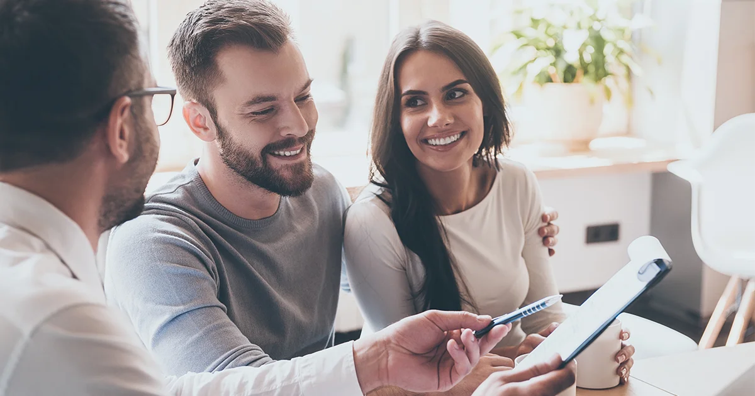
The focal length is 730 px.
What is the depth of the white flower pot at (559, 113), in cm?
309.8
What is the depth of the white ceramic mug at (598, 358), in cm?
117.8
